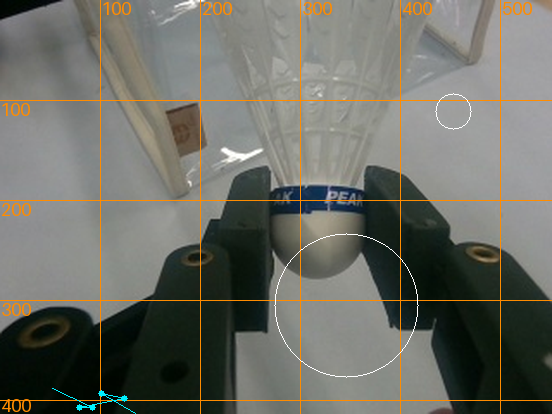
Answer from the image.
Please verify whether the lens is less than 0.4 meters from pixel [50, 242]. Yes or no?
yes
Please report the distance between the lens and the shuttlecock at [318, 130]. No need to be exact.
0.09 meters
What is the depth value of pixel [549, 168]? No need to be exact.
0.22 meters
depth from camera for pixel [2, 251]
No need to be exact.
0.22 meters
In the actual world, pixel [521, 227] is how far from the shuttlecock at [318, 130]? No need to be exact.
0.17 meters
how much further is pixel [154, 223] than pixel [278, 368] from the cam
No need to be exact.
0.05 meters
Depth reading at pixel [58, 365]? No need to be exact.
0.05 meters
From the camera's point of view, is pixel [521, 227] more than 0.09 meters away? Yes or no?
yes
